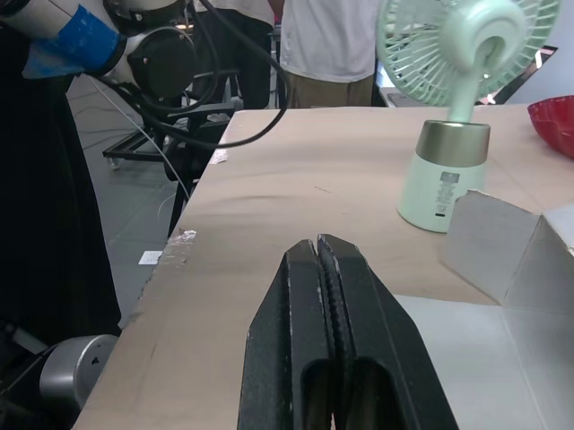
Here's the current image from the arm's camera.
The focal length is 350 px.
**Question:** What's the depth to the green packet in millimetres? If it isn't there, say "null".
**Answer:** null

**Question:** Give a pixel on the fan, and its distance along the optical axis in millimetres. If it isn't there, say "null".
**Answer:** x=447, y=170, 318 mm

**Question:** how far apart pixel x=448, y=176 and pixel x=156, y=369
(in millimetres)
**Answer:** The distance is about 284 mm.

